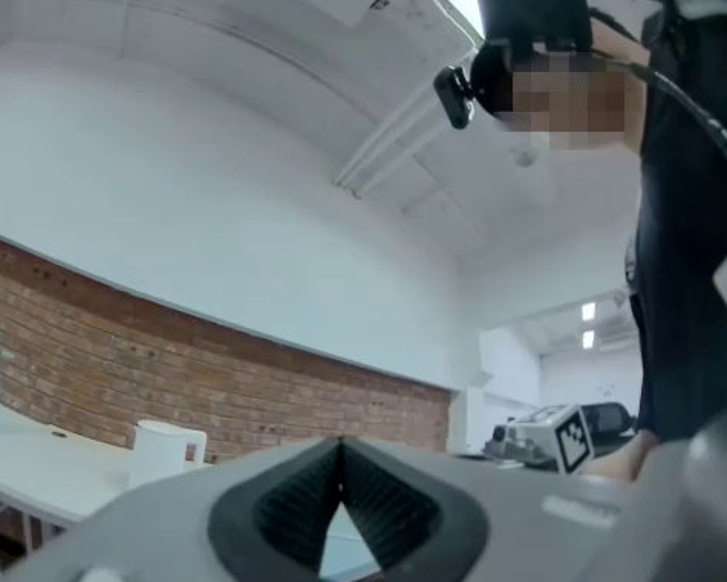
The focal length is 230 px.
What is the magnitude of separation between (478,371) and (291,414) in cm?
174.8

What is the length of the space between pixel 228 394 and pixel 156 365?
1.166 feet

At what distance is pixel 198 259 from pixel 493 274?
8.502 feet

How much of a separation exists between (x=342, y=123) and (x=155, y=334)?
6.066 feet

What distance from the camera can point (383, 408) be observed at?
1.499 meters

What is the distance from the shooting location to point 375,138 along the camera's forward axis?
136.4cm

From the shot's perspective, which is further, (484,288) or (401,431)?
(484,288)

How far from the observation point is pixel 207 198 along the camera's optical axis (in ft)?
3.233

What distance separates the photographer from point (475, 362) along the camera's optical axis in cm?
206.7

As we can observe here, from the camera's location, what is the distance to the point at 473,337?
2200mm

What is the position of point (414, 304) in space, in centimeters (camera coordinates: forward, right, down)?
(188.9, 41.6, 10.3)

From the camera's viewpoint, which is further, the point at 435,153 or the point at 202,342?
the point at 435,153

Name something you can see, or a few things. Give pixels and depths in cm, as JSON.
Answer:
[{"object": "kettle", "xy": [166, 451], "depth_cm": 35.2}]

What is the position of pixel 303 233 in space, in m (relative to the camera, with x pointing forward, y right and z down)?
(1.342, -0.351, -0.351)

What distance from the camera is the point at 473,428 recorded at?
1923 millimetres

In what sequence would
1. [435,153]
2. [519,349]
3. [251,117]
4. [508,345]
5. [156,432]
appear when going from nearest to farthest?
1. [156,432]
2. [251,117]
3. [435,153]
4. [508,345]
5. [519,349]

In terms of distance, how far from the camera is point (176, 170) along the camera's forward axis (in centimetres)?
90.4

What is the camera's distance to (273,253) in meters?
1.157
